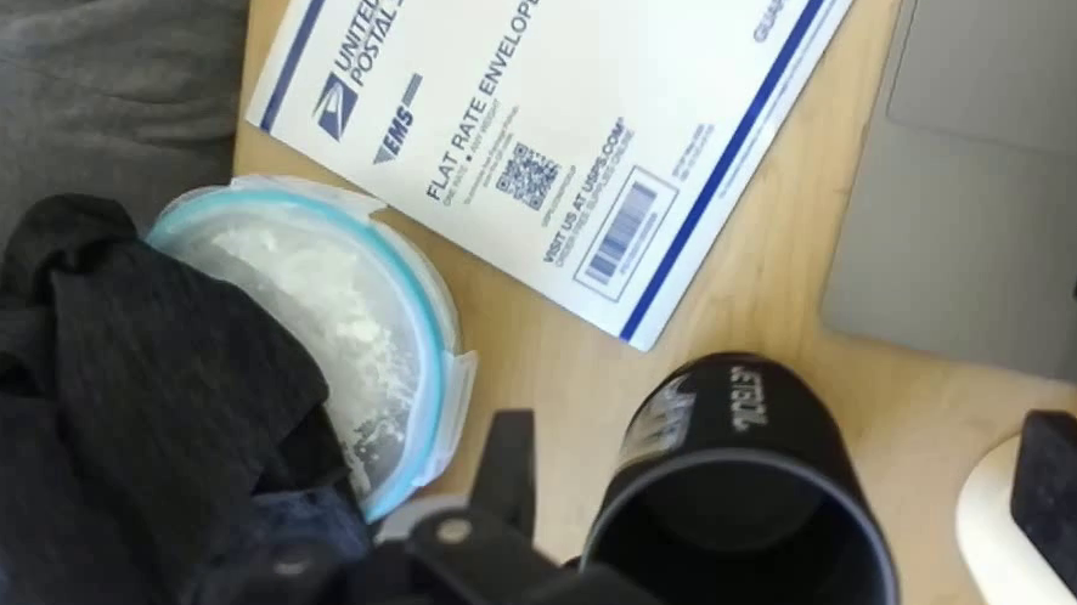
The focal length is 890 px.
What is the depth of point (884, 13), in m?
0.41
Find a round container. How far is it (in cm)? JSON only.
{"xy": [332, 271], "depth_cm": 39.1}
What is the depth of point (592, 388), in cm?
46.2
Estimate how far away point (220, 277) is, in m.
0.40
